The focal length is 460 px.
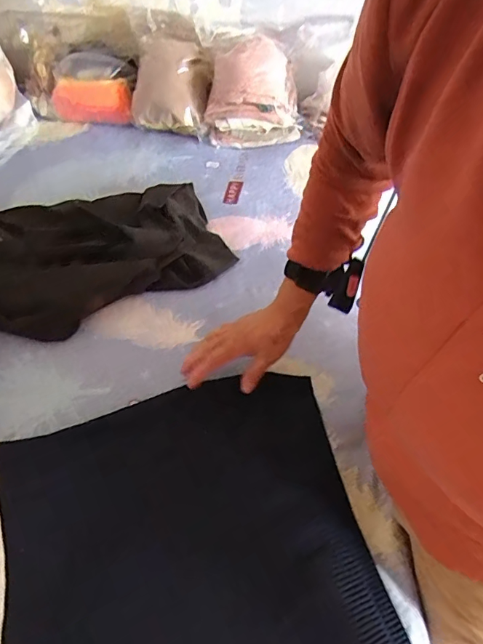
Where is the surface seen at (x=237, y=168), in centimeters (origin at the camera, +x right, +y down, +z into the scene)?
(-0.8, -31.6, 95.5)

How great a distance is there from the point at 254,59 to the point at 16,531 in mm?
891

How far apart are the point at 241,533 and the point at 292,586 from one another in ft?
0.248

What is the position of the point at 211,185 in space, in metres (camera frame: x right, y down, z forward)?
(-0.060, -0.271, 0.918)

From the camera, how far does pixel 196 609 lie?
473mm

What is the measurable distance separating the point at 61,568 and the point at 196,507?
0.151 metres

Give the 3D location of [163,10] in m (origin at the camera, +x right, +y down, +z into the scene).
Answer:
(-0.164, -0.655, 0.971)

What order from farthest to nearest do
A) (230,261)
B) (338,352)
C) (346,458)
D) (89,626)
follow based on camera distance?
(230,261), (338,352), (346,458), (89,626)

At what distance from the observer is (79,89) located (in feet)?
3.331

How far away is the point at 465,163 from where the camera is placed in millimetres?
219

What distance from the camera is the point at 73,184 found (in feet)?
3.052

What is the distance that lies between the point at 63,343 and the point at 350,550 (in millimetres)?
469

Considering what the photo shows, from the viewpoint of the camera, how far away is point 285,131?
98.0 centimetres

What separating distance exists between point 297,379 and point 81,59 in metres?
0.860

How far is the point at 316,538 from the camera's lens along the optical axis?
51.6cm

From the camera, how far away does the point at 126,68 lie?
100.7 centimetres

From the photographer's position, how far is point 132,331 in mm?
688

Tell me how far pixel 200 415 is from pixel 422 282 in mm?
383

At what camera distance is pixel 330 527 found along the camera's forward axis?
526 mm

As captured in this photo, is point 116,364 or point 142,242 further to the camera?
point 142,242

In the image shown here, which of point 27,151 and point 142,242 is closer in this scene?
point 142,242

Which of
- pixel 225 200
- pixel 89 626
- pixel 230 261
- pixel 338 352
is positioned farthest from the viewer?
pixel 225 200

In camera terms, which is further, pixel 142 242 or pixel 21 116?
pixel 21 116
